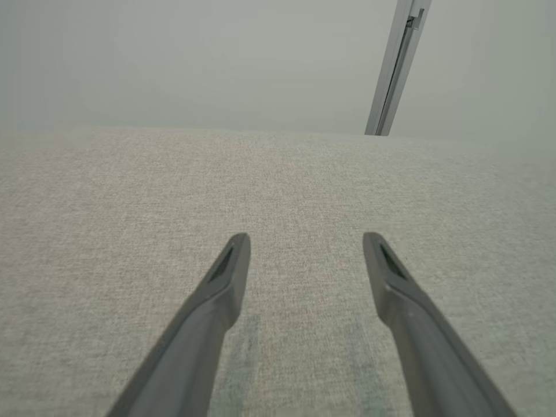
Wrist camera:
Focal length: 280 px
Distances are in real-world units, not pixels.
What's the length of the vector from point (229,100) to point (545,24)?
0.692 meters

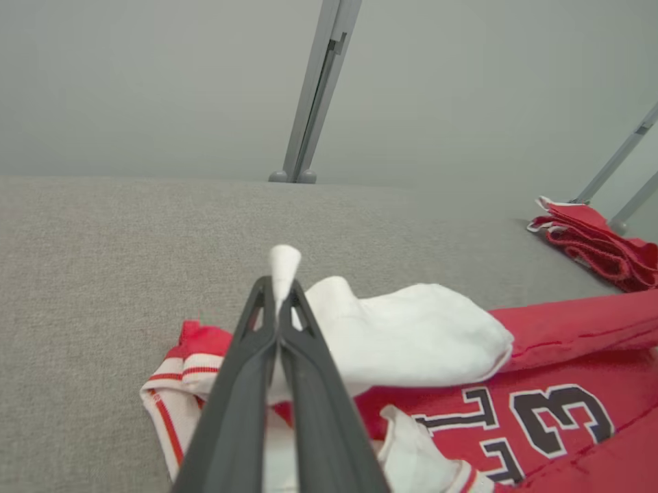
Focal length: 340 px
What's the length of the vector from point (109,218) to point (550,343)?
0.338 meters

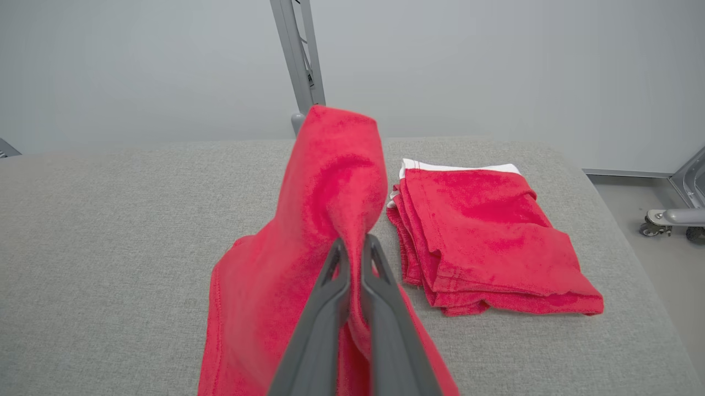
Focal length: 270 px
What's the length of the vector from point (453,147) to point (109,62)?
0.763 meters

